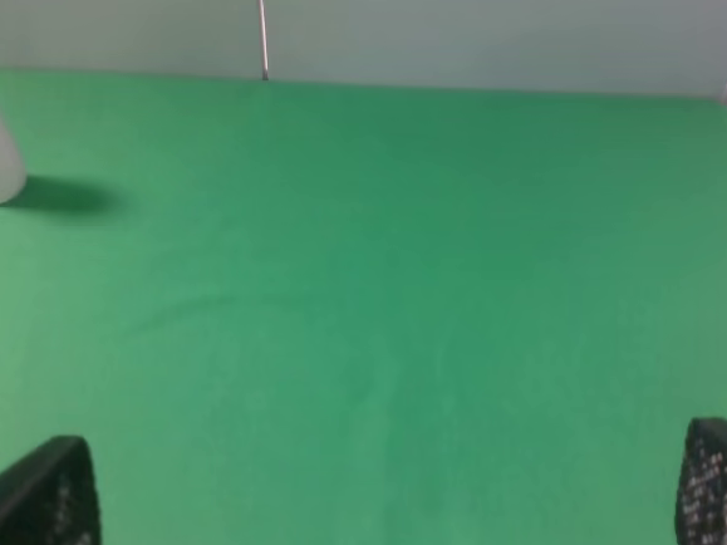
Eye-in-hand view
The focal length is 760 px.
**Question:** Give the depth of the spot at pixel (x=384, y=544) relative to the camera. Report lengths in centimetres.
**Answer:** approx. 37.6 cm

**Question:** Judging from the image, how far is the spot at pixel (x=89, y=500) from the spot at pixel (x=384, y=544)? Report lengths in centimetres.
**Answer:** approx. 29.7 cm

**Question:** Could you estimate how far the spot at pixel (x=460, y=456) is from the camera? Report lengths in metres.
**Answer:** approx. 0.416 m

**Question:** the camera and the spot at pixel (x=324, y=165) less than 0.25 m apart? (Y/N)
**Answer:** N

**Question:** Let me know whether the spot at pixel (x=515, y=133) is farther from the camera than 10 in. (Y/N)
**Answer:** Y

